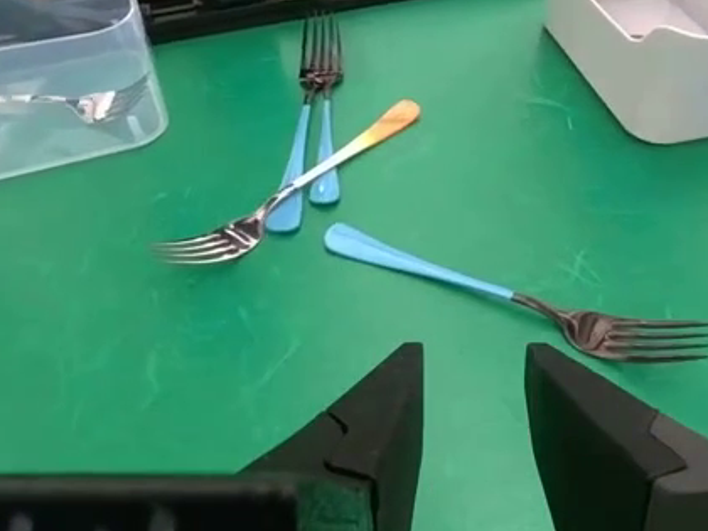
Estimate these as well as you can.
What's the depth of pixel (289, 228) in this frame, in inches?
12.7
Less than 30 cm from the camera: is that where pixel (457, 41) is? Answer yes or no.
no
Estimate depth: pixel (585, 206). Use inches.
12.5
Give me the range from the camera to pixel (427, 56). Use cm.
42.8
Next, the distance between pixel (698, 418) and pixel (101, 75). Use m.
0.375
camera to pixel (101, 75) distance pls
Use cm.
34.8
